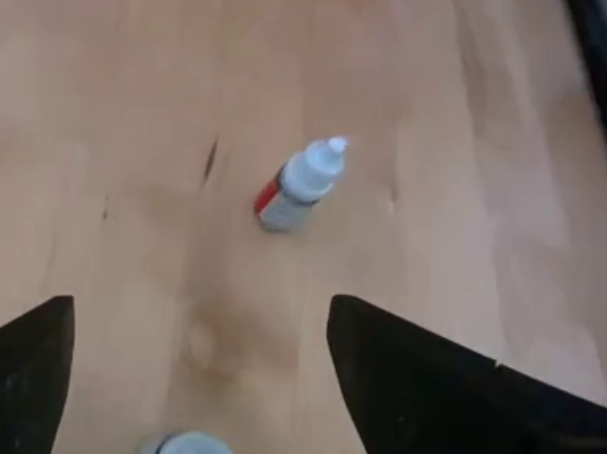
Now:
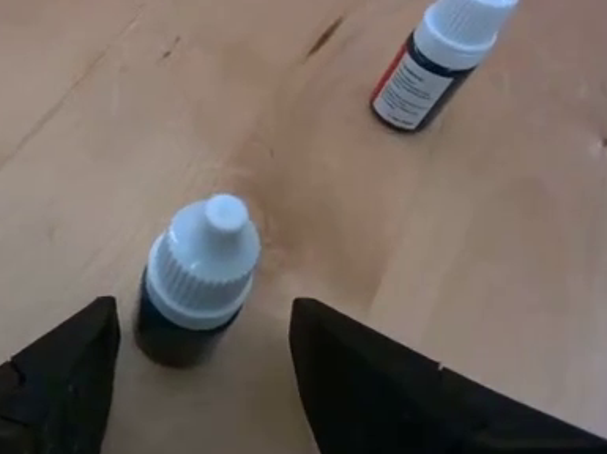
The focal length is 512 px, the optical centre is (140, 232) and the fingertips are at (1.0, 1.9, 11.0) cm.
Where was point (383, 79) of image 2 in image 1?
[263, 198]
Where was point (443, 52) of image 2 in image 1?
[304, 195]
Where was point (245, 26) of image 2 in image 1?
[154, 167]
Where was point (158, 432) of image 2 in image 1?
out of view
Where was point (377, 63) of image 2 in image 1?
[253, 176]
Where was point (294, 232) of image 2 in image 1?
[237, 339]
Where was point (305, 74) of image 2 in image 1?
[208, 197]
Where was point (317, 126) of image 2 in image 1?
[228, 245]
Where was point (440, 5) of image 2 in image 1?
[297, 169]
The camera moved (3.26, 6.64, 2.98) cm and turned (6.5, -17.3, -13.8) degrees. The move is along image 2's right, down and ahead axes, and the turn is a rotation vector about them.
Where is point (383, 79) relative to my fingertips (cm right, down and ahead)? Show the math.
In image 1: (263, 198)
Lens distortion: small
With the camera's turn undone = (263, 198) rotated by (-6.5, 17.3, 13.8) degrees = (442, 310)
Parallax in y = 310 - 79 = 231 px
Pixels from centre = 310 - 232 = 78 px
Depth = (focal length * move down - pixels from centre * move ahead) / parallax = (512 * 6.64 - 78 * 2.98) / 231 = (3399.68 - 232.44) / 231 = 3167.24 / 231 = 13.7 cm
Right of the camera = (x - centre x) * depth / focal length = (383 - 140) * 13.7 / 512 = 6.5 cm
Down from the camera = (y - centre y) * depth / focal length = (79 - 232) * 13.7 / 512 = -4.1 cm
Offset = (right, down, depth) - fingertips = (6.5, -4.1, 13.7) - (1.0, 1.9, 11.0) = (5.5, -6.0, 2.7) cm
Between the fingers? no
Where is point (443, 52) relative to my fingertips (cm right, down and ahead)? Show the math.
In image 1: (304, 195)
Lens distortion: small
With the camera's turn undone = (304, 195) rotated by (-6.5, 17.3, 13.8) degrees = (496, 319)
Parallax in y = 319 - 52 = 267 px
Pixels from centre = 319 - 232 = 87 px
Depth = (focal length * move down - pixels from centre * move ahead) / parallax = (512 * 6.64 - 87 * 2.98) / 267 = (3399.68 - 259.26) / 267 = 3140.42 / 267 = 11.8 cm
Right of the camera = (x - centre x) * depth / focal length = (443 - 140) * 11.8 / 512 = 7.0 cm
Down from the camera = (y - centre y) * depth / focal length = (52 - 232) * 11.8 / 512 = -4.1 cm
Offset = (right, down, depth) - fingertips = (7.0, -4.1, 11.8) - (1.0, 1.9, 11.0) = (6.0, -6.0, 0.8) cm
Between the fingers? no
